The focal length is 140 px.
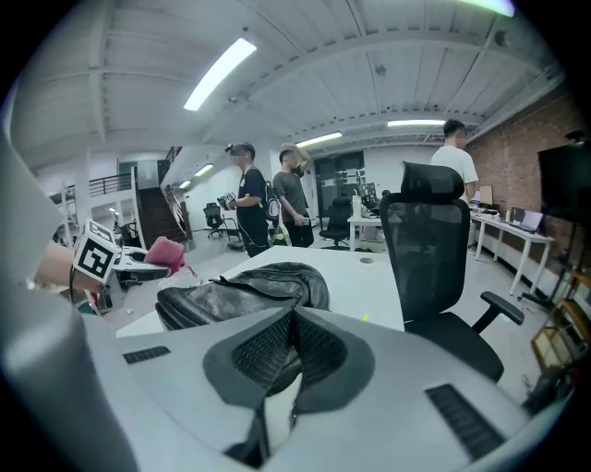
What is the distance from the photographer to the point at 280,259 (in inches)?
23.90

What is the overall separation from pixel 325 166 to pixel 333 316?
16.689 ft

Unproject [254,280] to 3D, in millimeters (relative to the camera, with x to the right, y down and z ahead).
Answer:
(-115, 121, 381)

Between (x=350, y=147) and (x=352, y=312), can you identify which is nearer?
(x=352, y=312)

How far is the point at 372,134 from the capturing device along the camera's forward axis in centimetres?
287.3

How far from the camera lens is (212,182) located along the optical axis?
416.7cm

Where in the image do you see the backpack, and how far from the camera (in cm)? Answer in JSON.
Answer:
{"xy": [242, 294], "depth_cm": 22.8}

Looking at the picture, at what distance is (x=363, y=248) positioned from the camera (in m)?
2.489

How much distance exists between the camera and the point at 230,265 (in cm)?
255.3

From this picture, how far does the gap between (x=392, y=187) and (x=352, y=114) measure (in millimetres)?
2466

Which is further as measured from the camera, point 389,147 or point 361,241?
point 389,147

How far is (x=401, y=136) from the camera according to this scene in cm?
280.4

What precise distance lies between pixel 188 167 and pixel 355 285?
18.934 ft

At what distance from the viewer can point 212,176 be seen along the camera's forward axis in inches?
161.67

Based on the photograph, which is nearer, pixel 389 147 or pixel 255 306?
pixel 255 306

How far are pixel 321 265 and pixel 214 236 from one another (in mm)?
4595

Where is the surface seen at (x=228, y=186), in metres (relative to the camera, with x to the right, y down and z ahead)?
(-2.017, -1.582, 3.874)

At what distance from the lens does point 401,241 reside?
17.91 inches
